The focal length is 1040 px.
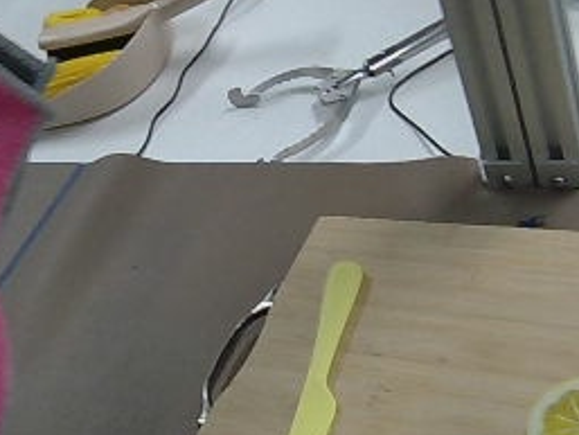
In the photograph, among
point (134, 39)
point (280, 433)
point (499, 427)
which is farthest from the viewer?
point (134, 39)

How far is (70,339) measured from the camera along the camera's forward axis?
735 millimetres

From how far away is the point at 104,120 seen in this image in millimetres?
1155

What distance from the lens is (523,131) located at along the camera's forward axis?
2.160 ft

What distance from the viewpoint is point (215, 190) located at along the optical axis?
807 millimetres

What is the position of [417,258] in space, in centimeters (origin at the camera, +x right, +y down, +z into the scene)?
(8.0, 2.6, 66.0)

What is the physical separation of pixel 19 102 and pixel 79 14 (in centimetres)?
86.5

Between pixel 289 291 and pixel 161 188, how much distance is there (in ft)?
0.67

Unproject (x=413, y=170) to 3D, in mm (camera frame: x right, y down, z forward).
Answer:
(86, -33, 744)

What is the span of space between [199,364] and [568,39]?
0.30 meters

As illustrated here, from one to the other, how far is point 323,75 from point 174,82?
19.2 cm

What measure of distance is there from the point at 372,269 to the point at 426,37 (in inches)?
15.94

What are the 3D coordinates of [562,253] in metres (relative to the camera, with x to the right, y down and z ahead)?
(0.159, 0.022, 0.625)

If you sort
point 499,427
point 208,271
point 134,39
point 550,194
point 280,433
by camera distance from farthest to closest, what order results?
1. point 134,39
2. point 208,271
3. point 550,194
4. point 280,433
5. point 499,427

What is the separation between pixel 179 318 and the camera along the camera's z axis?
71.3 cm

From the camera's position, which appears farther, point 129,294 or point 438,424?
point 129,294

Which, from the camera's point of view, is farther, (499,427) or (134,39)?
(134,39)

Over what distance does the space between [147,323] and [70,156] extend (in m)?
0.45

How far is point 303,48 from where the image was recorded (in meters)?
1.12

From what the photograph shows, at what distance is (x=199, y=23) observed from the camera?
1245 mm

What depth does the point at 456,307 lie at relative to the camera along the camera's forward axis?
0.62m

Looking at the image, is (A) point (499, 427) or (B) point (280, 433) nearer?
(A) point (499, 427)

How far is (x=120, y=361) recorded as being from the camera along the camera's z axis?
699 mm
